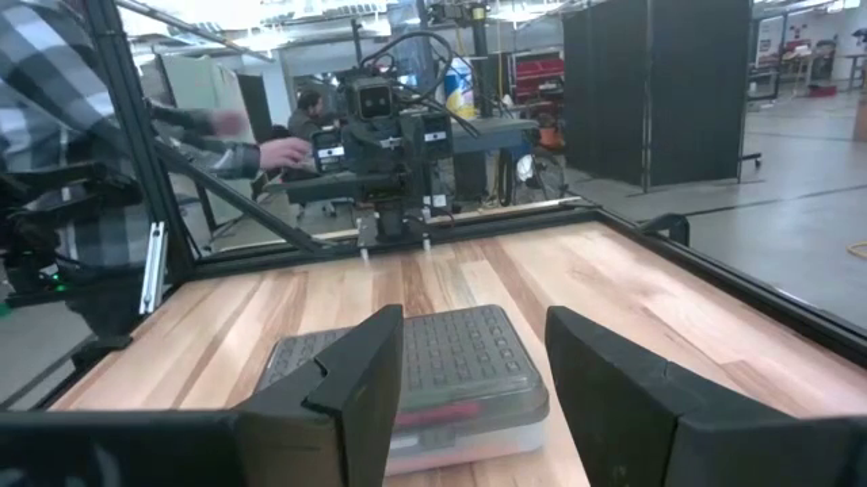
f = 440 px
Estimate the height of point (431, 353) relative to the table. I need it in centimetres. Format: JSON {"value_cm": 6.2}
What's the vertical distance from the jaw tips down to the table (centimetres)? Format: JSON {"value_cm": 19.4}
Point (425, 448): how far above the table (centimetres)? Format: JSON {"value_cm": 2.4}
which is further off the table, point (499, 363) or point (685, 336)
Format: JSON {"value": "point (499, 363)"}
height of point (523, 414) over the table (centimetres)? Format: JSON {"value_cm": 3.9}
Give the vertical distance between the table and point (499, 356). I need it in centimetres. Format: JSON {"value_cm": 6.2}
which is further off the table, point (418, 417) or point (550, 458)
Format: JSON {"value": "point (418, 417)"}
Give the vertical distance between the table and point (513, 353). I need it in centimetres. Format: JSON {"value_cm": 6.2}
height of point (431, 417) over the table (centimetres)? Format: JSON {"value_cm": 4.9}
